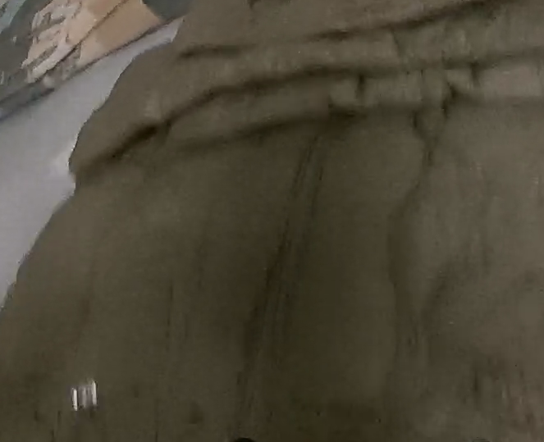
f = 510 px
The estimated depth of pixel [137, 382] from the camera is 9 inches.
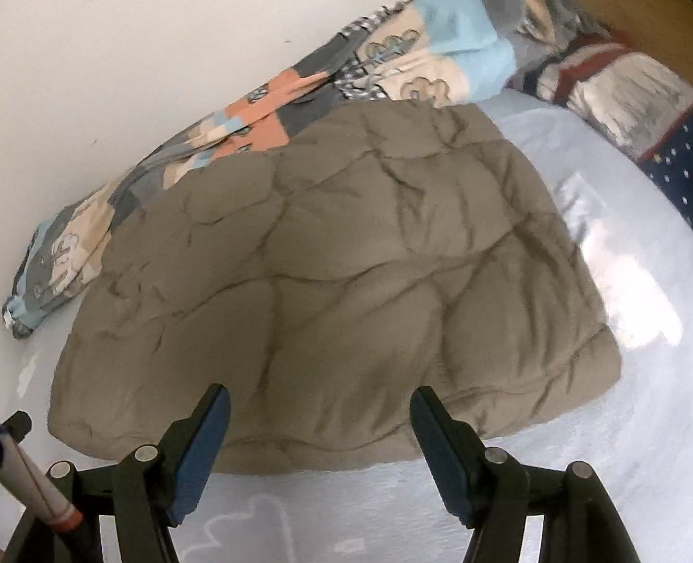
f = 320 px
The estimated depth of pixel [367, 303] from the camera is 7 inches.
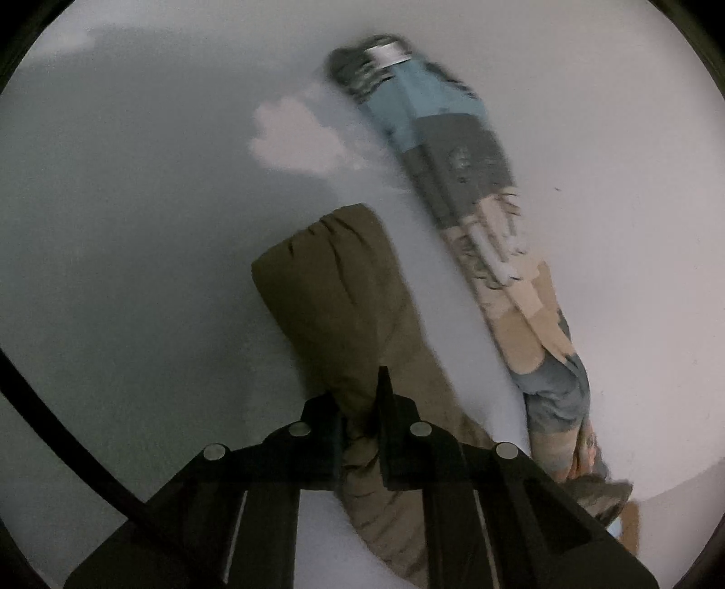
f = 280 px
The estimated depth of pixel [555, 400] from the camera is 16 inches.
